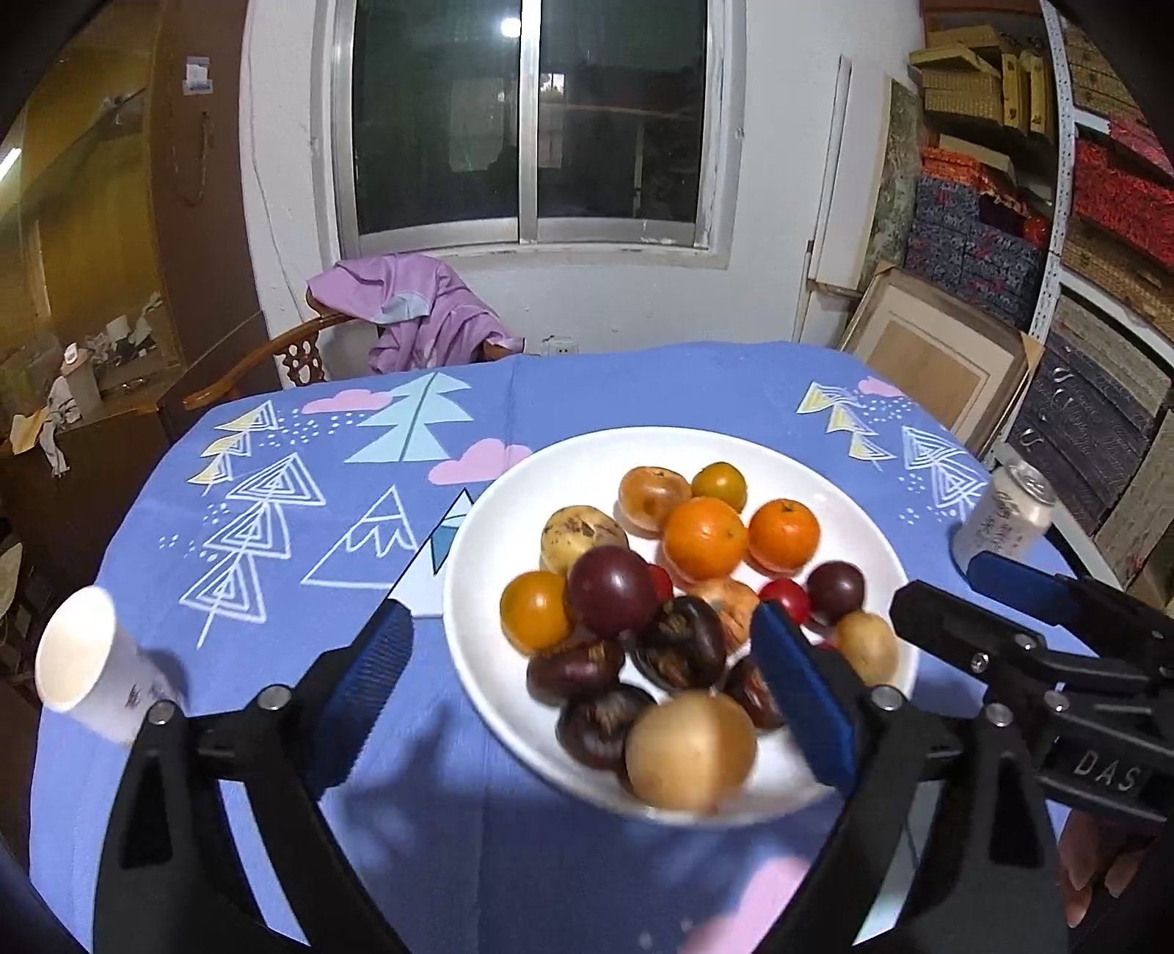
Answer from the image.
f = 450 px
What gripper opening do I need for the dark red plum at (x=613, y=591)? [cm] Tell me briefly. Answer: The dark red plum at (x=613, y=591) measures 4.0cm across.
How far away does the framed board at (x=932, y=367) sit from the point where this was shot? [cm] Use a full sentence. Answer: Relative to the camera, the framed board at (x=932, y=367) sits at a depth of 94.5cm.
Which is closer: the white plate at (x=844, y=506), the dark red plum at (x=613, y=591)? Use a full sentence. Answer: Of the dark red plum at (x=613, y=591) and the white plate at (x=844, y=506), the one nearer the lens is the dark red plum.
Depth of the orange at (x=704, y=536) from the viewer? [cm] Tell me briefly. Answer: From the lens, the orange at (x=704, y=536) is about 22.0cm away.
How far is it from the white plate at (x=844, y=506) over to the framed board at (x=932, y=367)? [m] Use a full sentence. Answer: The white plate at (x=844, y=506) and the framed board at (x=932, y=367) sit about 1.108m from each other.
